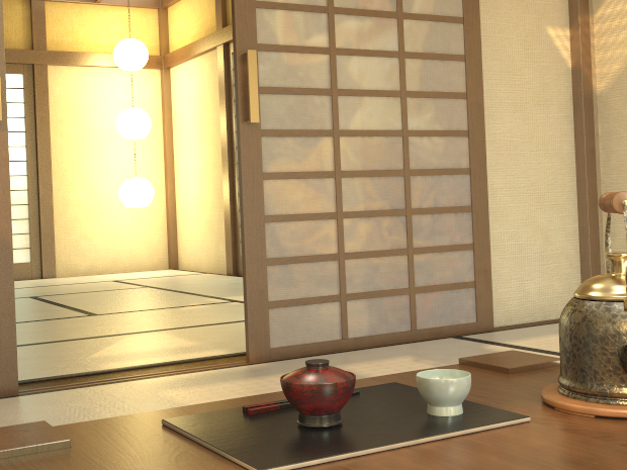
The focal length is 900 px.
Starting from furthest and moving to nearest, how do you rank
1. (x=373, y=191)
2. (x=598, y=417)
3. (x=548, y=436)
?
(x=373, y=191) → (x=598, y=417) → (x=548, y=436)

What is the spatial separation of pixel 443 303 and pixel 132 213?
6.06 m

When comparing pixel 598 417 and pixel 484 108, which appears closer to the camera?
pixel 598 417

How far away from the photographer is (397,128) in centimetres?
410

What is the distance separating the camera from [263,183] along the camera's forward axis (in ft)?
12.3

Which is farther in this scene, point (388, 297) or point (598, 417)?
point (388, 297)

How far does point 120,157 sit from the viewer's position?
379 inches

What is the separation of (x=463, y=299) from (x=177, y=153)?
6.00 meters

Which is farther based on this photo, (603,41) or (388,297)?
(603,41)

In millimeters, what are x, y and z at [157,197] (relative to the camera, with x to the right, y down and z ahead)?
(-1727, -413, 9841)

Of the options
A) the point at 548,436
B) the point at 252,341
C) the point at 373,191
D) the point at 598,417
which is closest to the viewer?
the point at 548,436

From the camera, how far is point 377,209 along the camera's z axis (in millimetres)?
4043

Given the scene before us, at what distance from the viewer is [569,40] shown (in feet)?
15.7

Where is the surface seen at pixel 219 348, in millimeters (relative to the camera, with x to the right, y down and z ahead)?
(-429, 518, 4113)

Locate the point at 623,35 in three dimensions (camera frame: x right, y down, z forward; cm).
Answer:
(158, -102, 462)

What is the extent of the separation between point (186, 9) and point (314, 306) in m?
6.24

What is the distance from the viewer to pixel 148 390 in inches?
126

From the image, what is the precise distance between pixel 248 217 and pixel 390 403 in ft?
8.05

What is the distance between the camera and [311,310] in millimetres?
3871

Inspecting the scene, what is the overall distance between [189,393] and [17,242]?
652cm

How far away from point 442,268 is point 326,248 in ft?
2.12

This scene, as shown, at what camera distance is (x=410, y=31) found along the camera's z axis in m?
4.13

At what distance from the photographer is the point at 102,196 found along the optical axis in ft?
31.2
